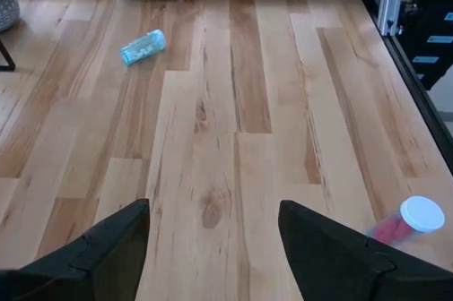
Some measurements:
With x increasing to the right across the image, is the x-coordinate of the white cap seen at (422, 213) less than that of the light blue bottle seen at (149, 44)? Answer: No
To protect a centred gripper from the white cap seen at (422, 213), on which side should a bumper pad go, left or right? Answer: Right
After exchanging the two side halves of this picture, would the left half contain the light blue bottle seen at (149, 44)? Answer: No
